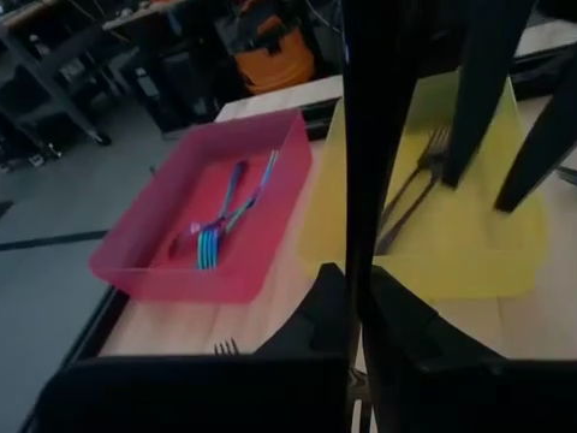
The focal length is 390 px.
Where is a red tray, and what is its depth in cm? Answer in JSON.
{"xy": [174, 208], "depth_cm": 51.4}
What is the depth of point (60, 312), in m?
1.813
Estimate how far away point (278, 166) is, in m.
0.420
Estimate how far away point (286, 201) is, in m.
0.437
